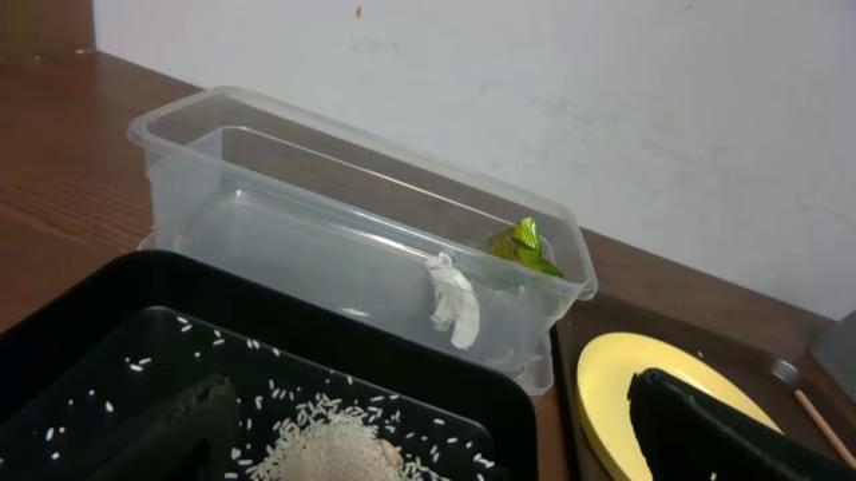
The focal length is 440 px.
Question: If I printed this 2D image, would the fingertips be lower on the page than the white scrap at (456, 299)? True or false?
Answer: True.

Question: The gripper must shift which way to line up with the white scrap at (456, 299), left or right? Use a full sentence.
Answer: To reach the white scrap at (456, 299), the hand has to go right.

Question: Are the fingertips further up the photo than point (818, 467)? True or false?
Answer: True.

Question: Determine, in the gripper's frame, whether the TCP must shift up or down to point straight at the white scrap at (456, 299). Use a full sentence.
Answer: In the tool frame, pointing straight at the white scrap at (456, 299) requires the gripper to move down.

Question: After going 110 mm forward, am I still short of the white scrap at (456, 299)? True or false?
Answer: True.

